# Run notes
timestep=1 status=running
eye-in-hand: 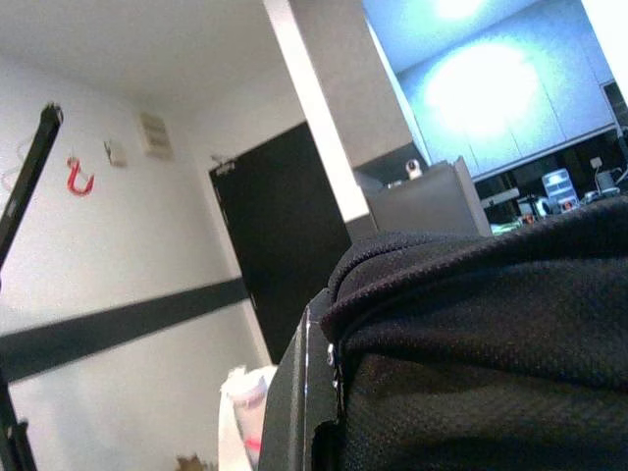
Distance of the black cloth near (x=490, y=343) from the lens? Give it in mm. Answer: ~60 millimetres
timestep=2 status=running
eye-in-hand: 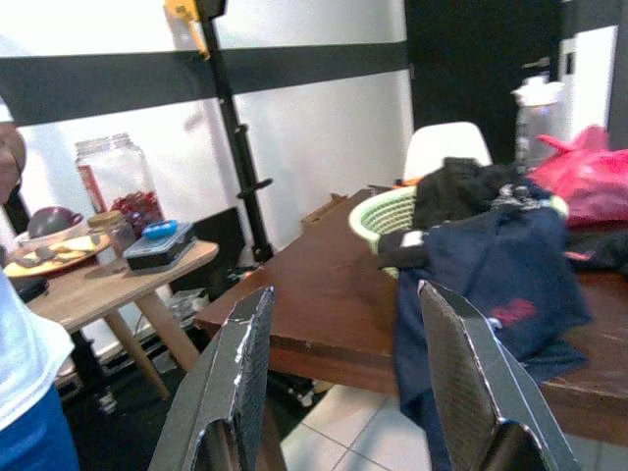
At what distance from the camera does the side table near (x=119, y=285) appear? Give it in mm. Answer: ~744 millimetres
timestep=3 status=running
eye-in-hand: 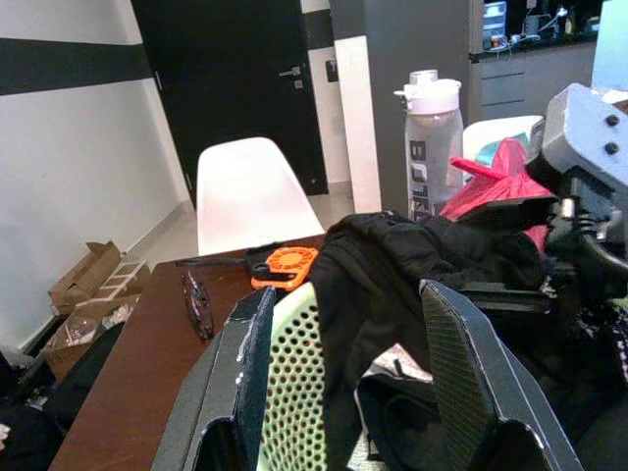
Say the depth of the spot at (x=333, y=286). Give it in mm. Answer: ~351 millimetres
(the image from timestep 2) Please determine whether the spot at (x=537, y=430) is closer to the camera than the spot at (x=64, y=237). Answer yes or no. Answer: Yes
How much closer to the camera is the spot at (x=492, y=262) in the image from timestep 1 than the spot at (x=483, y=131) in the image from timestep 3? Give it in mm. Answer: 1033 millimetres
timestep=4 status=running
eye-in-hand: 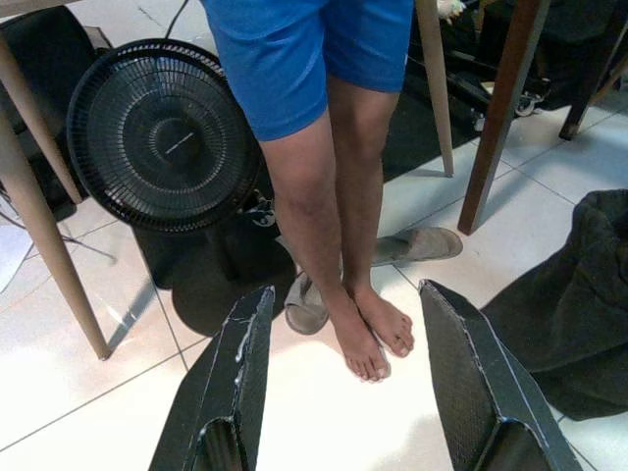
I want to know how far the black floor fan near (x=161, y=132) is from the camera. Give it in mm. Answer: ~657 millimetres
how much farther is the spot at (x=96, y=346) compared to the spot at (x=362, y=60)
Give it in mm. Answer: ~286 millimetres
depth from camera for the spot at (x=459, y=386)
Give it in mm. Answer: ~84 millimetres
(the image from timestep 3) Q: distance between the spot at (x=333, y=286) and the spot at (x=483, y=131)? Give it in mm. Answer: ~923 millimetres
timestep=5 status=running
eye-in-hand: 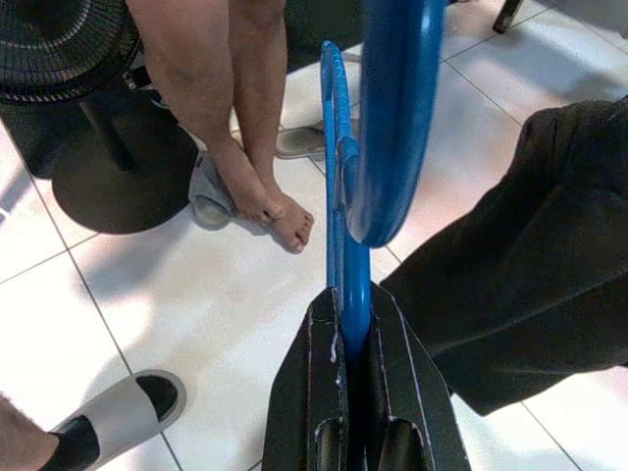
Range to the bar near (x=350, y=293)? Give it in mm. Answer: ~78 millimetres
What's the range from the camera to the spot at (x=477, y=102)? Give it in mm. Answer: ~1077 millimetres
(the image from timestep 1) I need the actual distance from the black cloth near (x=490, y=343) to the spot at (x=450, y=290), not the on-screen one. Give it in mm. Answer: ~10 millimetres
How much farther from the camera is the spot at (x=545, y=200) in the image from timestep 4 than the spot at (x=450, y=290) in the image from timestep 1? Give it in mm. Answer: 1053 millimetres
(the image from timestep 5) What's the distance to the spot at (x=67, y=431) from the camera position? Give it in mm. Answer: ~552 millimetres
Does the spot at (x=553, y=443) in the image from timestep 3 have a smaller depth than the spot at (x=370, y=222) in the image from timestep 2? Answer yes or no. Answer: Yes
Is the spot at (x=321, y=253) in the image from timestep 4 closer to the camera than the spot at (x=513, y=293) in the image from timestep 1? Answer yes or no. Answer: No
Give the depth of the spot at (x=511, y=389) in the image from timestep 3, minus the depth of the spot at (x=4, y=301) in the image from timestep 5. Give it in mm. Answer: -659 millimetres
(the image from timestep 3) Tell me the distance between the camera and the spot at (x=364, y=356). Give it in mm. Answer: ~336 millimetres
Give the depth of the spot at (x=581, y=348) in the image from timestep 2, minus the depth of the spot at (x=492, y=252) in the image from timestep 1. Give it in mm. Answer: 337 millimetres
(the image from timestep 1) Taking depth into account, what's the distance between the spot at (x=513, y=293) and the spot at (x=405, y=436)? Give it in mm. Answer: ~28 millimetres
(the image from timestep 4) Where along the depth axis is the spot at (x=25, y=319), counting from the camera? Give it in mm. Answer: ~972 millimetres
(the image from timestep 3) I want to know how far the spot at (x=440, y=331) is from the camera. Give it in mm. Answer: ~95 millimetres
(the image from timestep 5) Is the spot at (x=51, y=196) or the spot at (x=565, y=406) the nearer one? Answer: The spot at (x=565, y=406)
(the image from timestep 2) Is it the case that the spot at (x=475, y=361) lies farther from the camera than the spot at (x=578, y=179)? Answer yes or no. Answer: No
